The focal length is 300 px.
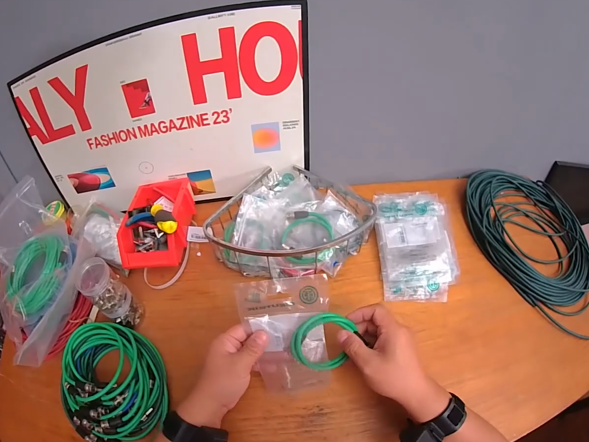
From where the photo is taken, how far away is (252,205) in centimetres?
53.8

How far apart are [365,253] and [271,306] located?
0.246 m

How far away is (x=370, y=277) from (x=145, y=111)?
50.2 cm

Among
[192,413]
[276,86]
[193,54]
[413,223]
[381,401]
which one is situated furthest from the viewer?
[413,223]

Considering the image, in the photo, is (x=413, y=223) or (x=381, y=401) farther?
(x=413, y=223)

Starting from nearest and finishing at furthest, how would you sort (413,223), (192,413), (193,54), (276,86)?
(192,413)
(193,54)
(276,86)
(413,223)

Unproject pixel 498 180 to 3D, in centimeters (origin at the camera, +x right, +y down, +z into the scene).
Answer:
(54.0, -10.7, 66.8)

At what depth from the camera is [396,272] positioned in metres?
0.496

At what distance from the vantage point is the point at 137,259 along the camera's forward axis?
0.504 m

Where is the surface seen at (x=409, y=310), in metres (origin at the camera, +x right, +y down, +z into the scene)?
(0.193, 0.152, 0.470)

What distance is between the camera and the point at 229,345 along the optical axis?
13.73 inches

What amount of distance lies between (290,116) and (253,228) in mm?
213

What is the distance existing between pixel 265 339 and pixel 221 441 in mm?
144

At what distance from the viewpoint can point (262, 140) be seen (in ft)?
1.833

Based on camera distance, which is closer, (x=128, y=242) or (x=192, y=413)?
(x=192, y=413)

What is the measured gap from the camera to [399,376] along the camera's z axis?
29.6 centimetres

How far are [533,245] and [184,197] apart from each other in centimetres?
76.7

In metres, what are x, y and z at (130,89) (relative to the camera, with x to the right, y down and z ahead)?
(-0.290, -0.229, 0.442)

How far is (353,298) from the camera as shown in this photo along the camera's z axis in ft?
1.607

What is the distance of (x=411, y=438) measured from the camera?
0.812ft

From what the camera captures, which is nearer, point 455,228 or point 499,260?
point 499,260

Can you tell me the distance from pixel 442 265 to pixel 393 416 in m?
0.273

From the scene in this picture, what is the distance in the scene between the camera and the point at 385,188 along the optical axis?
27.01 inches
